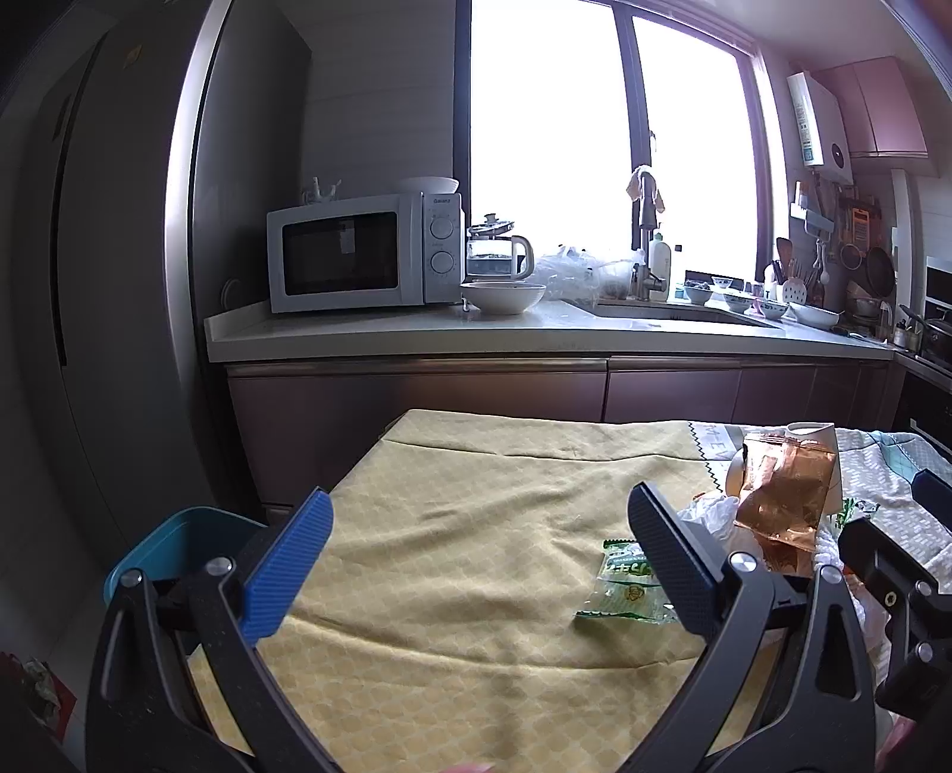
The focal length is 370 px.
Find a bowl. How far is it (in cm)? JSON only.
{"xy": [504, 299], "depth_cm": 71.7}
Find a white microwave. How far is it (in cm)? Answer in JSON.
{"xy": [375, 251], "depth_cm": 71.3}
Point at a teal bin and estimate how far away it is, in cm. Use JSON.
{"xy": [196, 535], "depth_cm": 31.3}
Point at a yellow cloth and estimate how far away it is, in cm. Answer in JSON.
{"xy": [431, 645], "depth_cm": 16.7}
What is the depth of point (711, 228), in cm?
122.6
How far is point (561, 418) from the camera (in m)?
0.646
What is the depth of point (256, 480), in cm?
66.4
